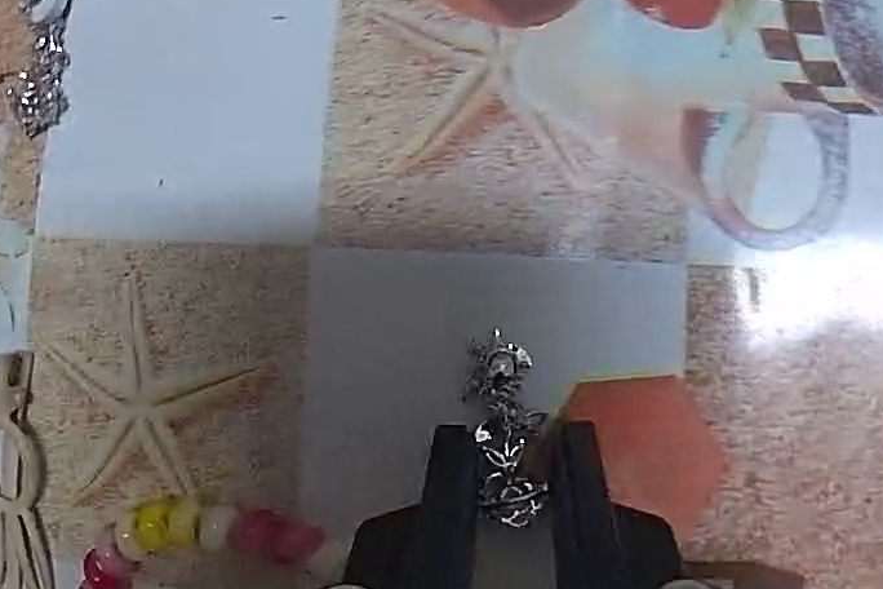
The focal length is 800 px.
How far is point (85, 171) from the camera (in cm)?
14.2
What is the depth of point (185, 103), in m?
0.14
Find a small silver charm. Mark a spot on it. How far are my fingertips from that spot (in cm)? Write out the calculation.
Where the fingertips would meet: pixel (514, 470), depth ≈ 12.9 cm
Small silver charm: pixel (510, 499), depth ≈ 12.7 cm
Ahead = object depth - fingertip depth = 12.7 - 12.9 = -0.2 cm
Right of the fingertips ≈ -0.1 cm
Down from the fingertips ≈ 0.4 cm
Total distance = √(ahead² + right² + down²) = √((-0.2)² + (-0.1)² + 0.4²) = 0.5 cm
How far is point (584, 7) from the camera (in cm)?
13.6
